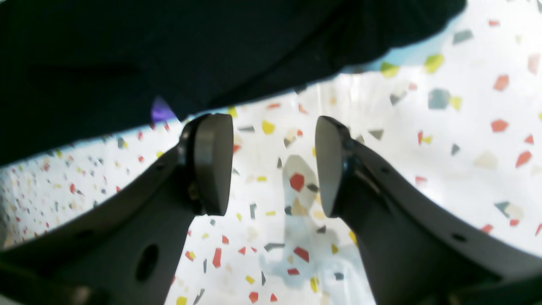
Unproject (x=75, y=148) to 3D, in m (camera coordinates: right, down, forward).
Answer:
(-0.256, -0.006, 0.300)

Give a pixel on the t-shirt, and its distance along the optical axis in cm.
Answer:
(169,55), 22.9 cm

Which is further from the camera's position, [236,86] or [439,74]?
[236,86]

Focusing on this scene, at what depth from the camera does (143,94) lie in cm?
24.6

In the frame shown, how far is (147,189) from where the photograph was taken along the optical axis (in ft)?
0.232

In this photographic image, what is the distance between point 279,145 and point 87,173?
0.857 feet

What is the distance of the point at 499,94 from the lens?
138 mm

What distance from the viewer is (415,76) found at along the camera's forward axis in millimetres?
154

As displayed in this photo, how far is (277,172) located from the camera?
195mm

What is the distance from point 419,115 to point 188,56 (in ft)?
0.655

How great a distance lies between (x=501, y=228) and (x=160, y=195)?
0.191 meters

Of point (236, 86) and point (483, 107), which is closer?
point (483, 107)

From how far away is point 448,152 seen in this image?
0.489 feet

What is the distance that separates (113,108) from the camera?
263 millimetres

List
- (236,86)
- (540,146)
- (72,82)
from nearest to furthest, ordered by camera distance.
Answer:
(540,146)
(236,86)
(72,82)

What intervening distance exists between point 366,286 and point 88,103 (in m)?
0.350

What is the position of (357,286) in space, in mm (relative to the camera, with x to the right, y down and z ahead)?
(65, 101, 174)

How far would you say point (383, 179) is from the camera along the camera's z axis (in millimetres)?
74
